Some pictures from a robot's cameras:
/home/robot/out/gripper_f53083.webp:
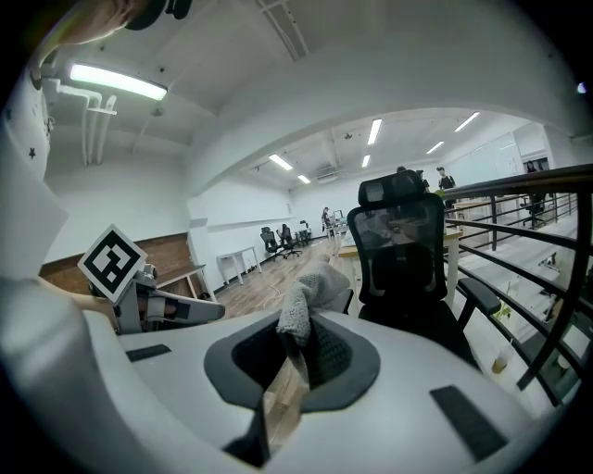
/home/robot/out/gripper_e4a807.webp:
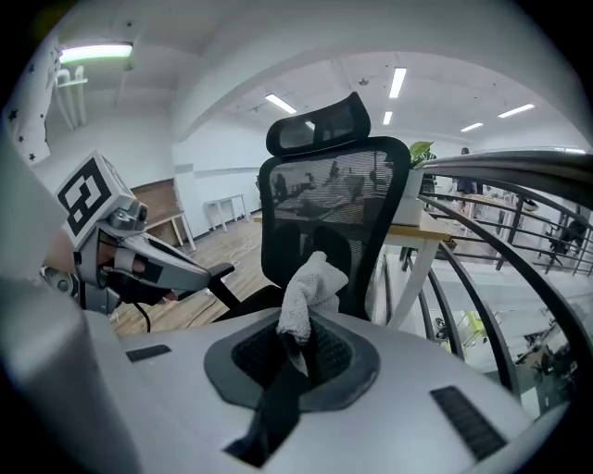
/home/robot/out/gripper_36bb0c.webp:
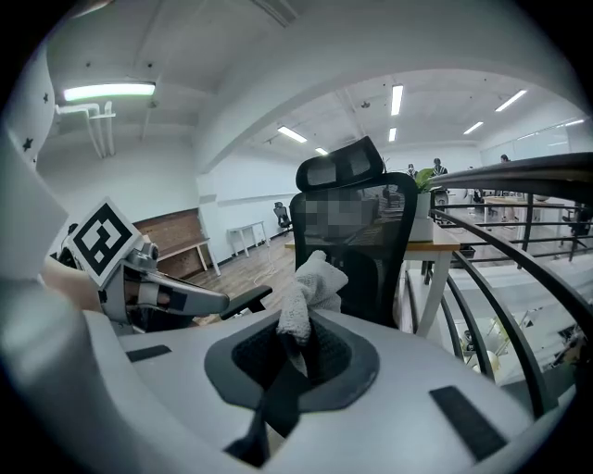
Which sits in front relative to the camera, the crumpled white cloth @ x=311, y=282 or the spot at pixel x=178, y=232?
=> The crumpled white cloth @ x=311, y=282.
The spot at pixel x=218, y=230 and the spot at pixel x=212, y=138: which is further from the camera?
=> The spot at pixel x=218, y=230.
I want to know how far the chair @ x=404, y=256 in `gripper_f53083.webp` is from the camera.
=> 2ft.
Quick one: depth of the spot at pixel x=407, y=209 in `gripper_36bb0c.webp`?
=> 1ft.
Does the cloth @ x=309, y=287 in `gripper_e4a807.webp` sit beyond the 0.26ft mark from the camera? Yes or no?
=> Yes.
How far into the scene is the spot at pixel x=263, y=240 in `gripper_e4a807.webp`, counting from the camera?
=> 2ft.
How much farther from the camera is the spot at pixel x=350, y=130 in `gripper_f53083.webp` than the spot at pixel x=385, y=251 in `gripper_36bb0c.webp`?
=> 9ft.
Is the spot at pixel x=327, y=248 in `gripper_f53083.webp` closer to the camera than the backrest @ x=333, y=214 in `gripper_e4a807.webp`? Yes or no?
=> No.
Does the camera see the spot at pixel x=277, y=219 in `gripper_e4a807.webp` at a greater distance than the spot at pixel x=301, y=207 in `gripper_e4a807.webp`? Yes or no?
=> Yes.
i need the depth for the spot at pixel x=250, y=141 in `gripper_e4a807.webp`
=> 12ft.
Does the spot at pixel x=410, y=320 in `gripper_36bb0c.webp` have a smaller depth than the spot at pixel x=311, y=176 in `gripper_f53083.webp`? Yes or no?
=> Yes.
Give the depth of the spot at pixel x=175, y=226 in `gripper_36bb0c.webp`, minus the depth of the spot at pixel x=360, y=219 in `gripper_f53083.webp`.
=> 5ft.
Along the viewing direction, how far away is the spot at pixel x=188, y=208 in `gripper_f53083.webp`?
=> 7ft.
